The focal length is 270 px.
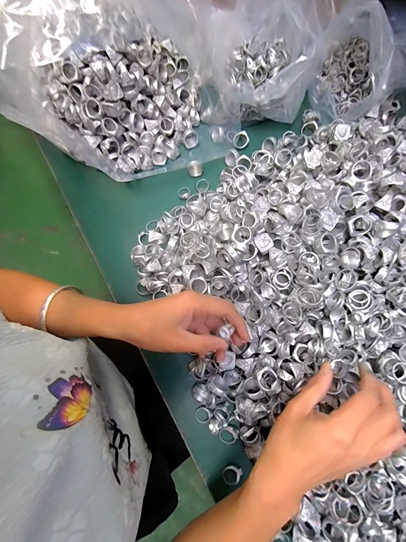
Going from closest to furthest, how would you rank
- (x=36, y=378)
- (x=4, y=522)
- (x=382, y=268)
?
(x=4, y=522) → (x=36, y=378) → (x=382, y=268)

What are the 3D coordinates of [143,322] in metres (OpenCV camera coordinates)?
(-0.057, 0.048, 0.253)

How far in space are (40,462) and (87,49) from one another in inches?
19.54

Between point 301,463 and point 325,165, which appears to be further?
point 325,165

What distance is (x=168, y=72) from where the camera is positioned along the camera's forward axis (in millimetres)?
443

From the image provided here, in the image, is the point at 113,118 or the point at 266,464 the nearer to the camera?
the point at 266,464

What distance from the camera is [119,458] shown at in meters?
0.252

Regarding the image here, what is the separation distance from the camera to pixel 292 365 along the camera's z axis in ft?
1.006

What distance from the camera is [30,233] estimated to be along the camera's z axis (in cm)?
124.0

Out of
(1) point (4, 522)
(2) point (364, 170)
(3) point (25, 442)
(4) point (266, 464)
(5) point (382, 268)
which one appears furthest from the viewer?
(2) point (364, 170)

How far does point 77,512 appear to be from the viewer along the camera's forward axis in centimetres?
18.3

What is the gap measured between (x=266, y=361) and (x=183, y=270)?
0.154 meters

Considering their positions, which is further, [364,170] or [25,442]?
[364,170]

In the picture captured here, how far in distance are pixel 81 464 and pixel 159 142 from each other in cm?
42.0

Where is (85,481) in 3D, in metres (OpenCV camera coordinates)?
(-0.085, 0.153, 0.194)

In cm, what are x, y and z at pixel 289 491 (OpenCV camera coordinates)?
(7.2, 18.4, 22.4)

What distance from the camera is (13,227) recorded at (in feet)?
4.103

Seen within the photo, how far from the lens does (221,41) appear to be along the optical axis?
1.437ft

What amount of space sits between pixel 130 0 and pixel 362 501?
2.676 ft

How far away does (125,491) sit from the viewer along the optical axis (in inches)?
8.68

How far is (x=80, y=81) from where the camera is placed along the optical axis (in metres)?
0.394

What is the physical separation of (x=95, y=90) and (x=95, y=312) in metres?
0.350
